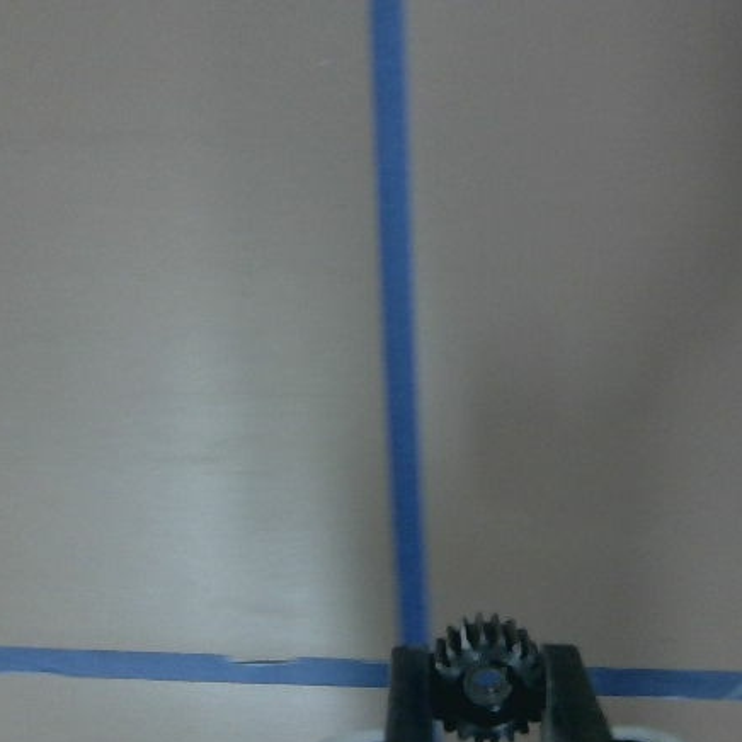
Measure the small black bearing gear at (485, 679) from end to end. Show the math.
Actual span ~ 2.0 cm
Opposite edges: (434, 679), (543, 679)
Span in pixels = 543 - 434 = 109 px
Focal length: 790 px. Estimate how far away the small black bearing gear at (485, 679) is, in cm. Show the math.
Depth = focal length * actual span / span in pixels = 790 * 2.0 / 109 = 14.5 cm
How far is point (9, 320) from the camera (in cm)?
25.2
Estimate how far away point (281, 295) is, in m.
0.244
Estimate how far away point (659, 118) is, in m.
0.227
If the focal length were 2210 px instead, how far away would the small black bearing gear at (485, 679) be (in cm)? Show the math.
Depth = focal length * actual span / span in pixels = 2210 * 2.0 / 109 = 40.6 cm
